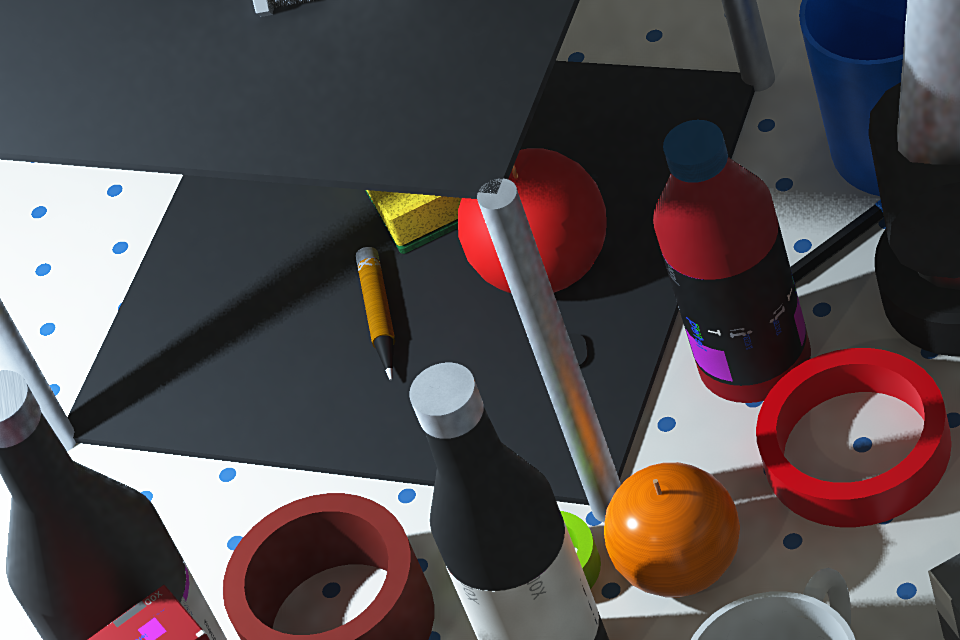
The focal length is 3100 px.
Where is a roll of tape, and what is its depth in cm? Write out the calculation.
Location: (318, 548)
Endpoints: (227, 566), (420, 566)
Size in the image = 420 - 227 = 193 px
Physical size ≈ 10.1 cm
Depth = focal length * physical size / size in the image = 3100 * 10.1 / 193 = 162.2 cm
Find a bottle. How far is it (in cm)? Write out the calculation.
Location: (498, 522)
Endpoints: (433, 536), (551, 490)
Size in the image = sqrt((551 - 433)^2 + (536 - 490)^2) = 127 px
Physical size ≈ 5.9 cm
Depth = focal length * physical size / size in the image = 3100 * 5.9 / 127 = 144.0 cm
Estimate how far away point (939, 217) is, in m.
1.54
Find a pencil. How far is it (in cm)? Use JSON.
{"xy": [837, 242], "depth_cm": 167.9}
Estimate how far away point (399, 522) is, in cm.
157.9
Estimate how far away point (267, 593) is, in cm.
160.9
